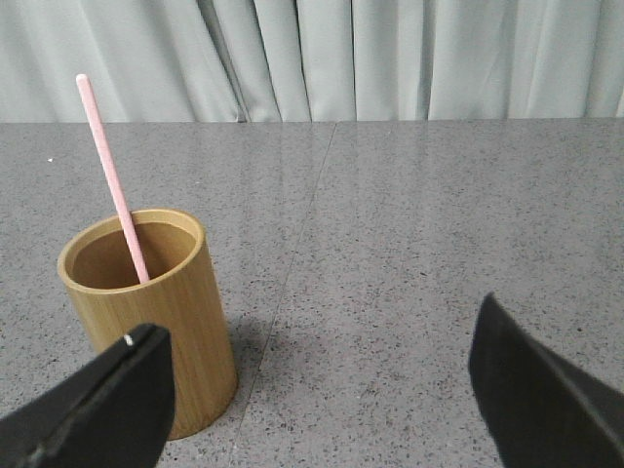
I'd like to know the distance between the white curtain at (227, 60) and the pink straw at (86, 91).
463 mm
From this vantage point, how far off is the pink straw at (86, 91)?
292 mm
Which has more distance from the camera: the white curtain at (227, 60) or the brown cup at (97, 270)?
The white curtain
